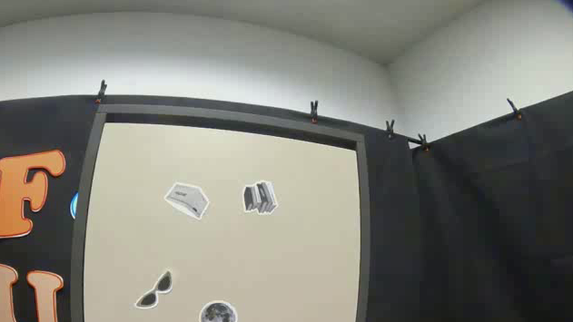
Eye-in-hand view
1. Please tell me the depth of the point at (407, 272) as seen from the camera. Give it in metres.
Approximately 1.018 m
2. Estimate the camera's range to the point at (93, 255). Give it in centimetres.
Approximately 26.3 cm
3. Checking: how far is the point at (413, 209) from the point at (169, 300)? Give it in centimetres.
Approximately 109.3 cm
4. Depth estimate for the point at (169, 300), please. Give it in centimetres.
Approximately 27.0 cm
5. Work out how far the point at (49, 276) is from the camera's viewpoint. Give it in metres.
Approximately 0.545 m
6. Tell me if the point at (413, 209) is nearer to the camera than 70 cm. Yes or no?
No
